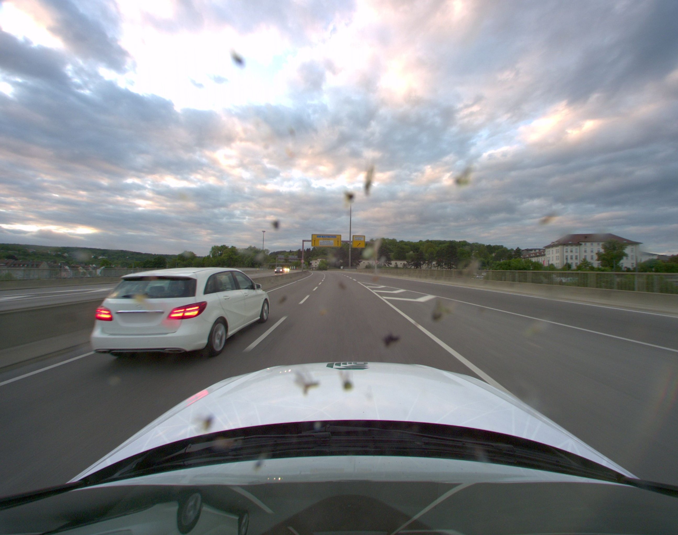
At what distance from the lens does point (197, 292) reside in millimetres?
3950

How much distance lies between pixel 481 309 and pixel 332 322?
543cm

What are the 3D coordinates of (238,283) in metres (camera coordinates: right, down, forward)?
(-2.37, 0.38, 5.72)

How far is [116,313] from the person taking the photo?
3040 millimetres

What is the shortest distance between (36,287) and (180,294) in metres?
7.01

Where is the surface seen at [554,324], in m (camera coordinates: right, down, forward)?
(5.47, 1.49, 6.57)

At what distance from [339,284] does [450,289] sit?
9.34m

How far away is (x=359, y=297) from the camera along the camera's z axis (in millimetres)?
12388

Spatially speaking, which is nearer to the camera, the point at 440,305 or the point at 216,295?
the point at 216,295

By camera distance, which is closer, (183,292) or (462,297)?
(183,292)

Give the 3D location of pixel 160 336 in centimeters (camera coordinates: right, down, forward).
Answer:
(-228, 87, 317)

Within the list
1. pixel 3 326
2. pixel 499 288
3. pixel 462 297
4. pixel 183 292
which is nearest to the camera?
pixel 183 292

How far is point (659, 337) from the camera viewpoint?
207 inches

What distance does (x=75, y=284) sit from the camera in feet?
10.3

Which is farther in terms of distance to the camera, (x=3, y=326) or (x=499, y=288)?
(x=499, y=288)

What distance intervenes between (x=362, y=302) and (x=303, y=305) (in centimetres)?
252

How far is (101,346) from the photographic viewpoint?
2.99m

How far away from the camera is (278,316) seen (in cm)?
809

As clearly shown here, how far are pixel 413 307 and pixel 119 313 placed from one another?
8.24m

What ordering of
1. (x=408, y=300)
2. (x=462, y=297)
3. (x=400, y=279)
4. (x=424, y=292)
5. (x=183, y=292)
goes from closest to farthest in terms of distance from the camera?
(x=183, y=292)
(x=408, y=300)
(x=462, y=297)
(x=424, y=292)
(x=400, y=279)

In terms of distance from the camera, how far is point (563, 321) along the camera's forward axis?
688 centimetres

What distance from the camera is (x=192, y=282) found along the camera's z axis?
13.3ft

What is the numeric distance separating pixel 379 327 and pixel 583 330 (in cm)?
472
